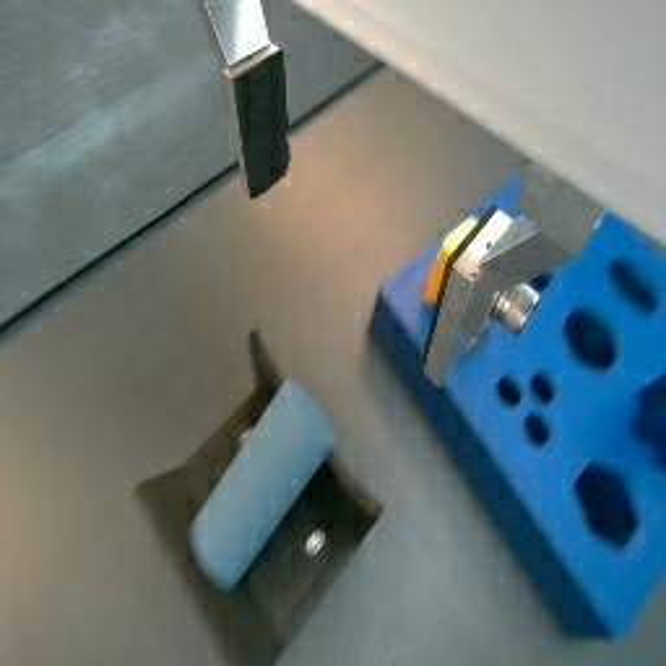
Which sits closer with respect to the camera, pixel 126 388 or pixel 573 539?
pixel 573 539

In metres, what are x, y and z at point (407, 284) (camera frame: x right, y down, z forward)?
(0.065, -0.029, 0.324)

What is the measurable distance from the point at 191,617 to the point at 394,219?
1.029 feet

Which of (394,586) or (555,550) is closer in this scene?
(555,550)

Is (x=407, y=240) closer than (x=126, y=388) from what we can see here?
No

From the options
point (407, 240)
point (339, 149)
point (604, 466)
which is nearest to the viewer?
point (604, 466)

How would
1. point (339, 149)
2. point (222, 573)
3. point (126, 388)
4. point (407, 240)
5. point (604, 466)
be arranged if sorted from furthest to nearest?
point (339, 149) > point (407, 240) > point (126, 388) > point (604, 466) > point (222, 573)

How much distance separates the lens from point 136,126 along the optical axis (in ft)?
1.203

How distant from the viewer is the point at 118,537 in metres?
0.286

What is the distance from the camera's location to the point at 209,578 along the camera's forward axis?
256 mm

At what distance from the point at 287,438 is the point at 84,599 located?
0.169 m

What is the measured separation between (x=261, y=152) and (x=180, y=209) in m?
0.273

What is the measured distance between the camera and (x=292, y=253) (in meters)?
0.387

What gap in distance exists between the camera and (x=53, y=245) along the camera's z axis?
0.343 meters

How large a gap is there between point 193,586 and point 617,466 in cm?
28.9

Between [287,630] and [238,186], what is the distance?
0.306 m

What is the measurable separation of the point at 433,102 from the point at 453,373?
0.979ft

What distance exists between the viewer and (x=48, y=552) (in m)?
0.279

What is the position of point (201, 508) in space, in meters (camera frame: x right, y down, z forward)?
(-0.083, 0.088, 0.271)

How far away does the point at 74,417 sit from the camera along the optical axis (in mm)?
315

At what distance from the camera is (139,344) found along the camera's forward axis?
1.119 ft

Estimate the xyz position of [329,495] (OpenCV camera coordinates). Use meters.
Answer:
(0.003, 0.088, 0.294)

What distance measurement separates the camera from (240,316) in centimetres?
35.9
